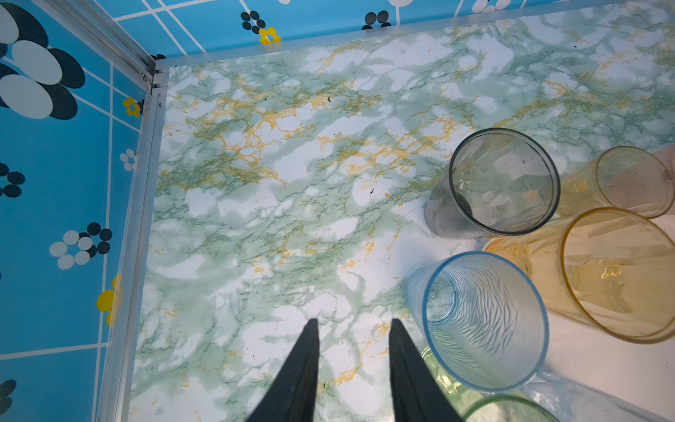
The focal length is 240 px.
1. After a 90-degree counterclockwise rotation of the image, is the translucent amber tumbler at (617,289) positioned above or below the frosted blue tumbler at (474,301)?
above
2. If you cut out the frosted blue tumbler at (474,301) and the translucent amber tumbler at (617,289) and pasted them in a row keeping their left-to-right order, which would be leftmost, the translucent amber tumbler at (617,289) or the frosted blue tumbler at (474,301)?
the frosted blue tumbler
